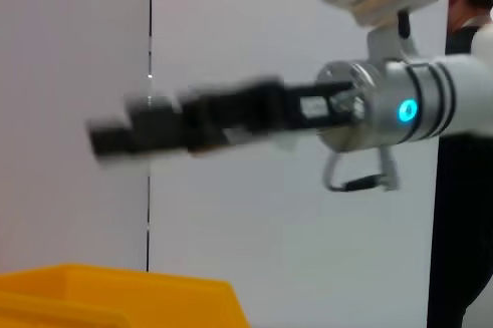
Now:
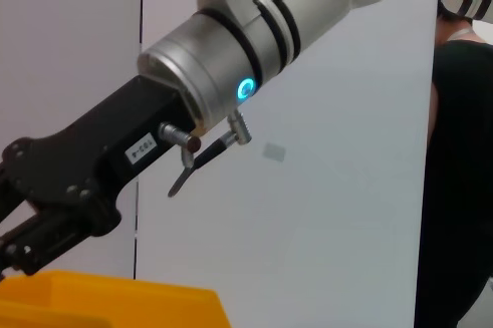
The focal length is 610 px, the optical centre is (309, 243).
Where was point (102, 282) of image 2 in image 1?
[117, 275]
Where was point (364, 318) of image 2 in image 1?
[377, 308]
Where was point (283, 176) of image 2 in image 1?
[294, 166]
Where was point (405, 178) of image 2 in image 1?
[416, 167]
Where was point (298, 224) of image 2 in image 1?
[310, 215]
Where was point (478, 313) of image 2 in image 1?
[489, 302]
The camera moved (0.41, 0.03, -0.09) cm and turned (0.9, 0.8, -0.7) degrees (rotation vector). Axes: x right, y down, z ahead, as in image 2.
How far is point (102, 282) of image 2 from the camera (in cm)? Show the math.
Match in image 1: (117, 275)
Lens distortion: small
Corrected for the turn = (117, 275) rotated by (-0.9, -0.8, 0.7) degrees = (107, 282)
Parallax in x = 107 - 102 = 5 px, too small to triangulate
Depth: about 58.4 cm
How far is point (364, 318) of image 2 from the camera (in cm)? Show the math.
Match in image 1: (377, 308)
Lens distortion: small
Corrected for the turn = (377, 308) rotated by (-0.9, -0.8, 0.7) degrees = (368, 318)
Parallax in x = 368 - 364 = 4 px, too small to triangulate
Depth: about 83.1 cm
